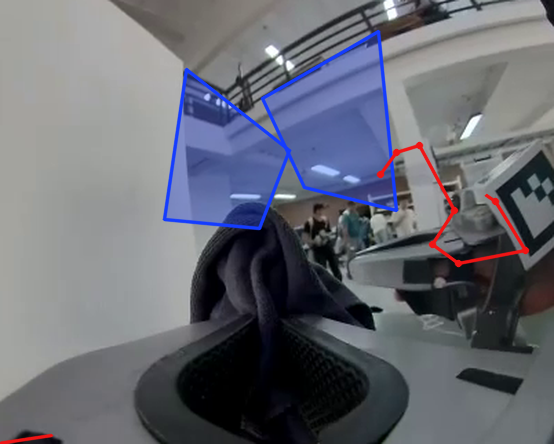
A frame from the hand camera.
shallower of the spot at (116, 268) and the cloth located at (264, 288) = the cloth located at (264, 288)
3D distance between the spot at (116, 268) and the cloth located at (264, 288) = 69.8cm
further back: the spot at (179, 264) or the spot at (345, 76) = the spot at (345, 76)
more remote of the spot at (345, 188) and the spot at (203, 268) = the spot at (345, 188)
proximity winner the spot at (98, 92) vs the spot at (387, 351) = the spot at (387, 351)
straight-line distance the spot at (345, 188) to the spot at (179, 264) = 392.4cm
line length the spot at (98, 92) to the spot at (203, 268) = 90.7cm
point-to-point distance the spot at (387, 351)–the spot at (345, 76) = 266.9cm
